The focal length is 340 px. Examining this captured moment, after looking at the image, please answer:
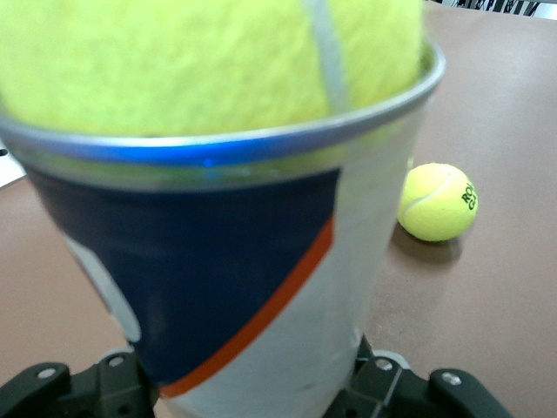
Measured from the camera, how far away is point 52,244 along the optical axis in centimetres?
30.9

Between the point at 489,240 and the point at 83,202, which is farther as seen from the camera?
the point at 489,240

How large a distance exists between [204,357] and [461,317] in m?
0.23

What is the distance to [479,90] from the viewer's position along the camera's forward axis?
1.873ft

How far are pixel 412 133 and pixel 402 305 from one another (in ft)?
0.66

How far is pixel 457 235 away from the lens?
29.1 cm

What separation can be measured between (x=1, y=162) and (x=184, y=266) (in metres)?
0.47

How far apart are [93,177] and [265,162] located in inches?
1.23

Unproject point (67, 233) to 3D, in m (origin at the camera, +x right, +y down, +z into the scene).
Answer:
(-0.048, 0.005, 0.074)

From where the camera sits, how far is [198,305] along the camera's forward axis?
0.248 feet

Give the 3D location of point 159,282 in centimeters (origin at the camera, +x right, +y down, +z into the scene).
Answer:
(-2.6, 1.5, 7.2)

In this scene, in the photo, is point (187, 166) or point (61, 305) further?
point (61, 305)

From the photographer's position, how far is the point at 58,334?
0.24 m

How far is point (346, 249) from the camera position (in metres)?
0.08

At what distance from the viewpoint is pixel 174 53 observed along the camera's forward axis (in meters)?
0.05

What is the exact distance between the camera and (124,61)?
0.05m

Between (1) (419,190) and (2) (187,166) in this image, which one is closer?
(2) (187,166)
